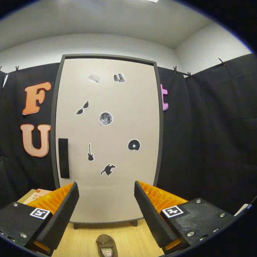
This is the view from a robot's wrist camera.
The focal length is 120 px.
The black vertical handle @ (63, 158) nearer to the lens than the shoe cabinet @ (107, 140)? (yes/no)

yes

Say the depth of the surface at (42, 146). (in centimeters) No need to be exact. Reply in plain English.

In this image, the depth of the surface at (42, 146) is roughly 75 centimeters.

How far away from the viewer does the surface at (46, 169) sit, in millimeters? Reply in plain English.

From the lens, the surface at (46, 169) is about 746 millimeters away.

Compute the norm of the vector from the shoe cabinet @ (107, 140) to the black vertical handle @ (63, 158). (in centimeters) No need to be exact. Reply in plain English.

Measured in 3D, the distance from the shoe cabinet @ (107, 140) to the black vertical handle @ (63, 158) is 15 centimeters.

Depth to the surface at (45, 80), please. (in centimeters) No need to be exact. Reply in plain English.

The camera is separated from the surface at (45, 80) by 77 centimeters.

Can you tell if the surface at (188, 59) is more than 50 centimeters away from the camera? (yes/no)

yes

